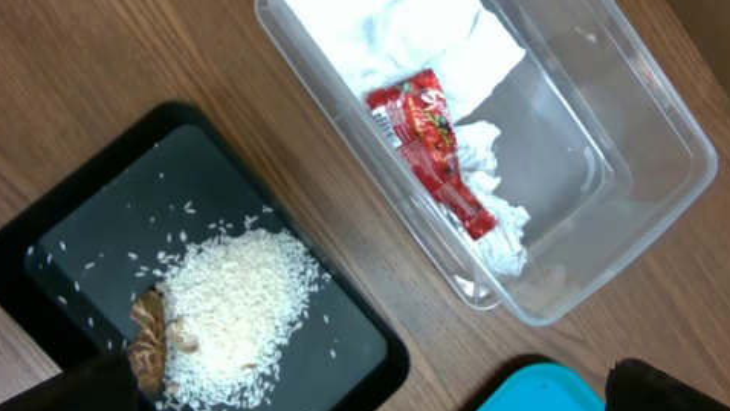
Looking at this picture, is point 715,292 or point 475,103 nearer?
point 475,103

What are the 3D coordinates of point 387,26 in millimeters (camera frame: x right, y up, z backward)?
(18, 140, -389)

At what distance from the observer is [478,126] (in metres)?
0.40

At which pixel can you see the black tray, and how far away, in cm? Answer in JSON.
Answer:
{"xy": [69, 257], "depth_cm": 37.6}

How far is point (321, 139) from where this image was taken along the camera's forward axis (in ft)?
1.33

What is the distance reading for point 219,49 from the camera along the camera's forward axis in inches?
15.55

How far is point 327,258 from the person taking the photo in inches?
15.88

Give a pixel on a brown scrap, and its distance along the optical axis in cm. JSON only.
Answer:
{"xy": [153, 339], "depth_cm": 36.3}

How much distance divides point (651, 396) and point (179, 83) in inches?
15.21

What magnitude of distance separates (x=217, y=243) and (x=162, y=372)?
0.337 ft

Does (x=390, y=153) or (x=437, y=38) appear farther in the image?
(x=437, y=38)

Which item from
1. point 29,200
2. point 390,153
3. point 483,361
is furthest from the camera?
point 483,361

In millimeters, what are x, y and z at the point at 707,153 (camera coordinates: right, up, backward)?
(236, 36, -333)

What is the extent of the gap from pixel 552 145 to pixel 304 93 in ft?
0.71

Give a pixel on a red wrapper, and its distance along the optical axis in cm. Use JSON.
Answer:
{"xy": [429, 148], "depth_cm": 37.2}

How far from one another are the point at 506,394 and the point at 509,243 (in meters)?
0.14

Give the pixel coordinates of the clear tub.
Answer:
(617,109)

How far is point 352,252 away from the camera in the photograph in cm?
40.7

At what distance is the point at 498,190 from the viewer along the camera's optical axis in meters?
0.42

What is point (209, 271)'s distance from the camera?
0.39 m

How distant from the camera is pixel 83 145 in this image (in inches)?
14.94
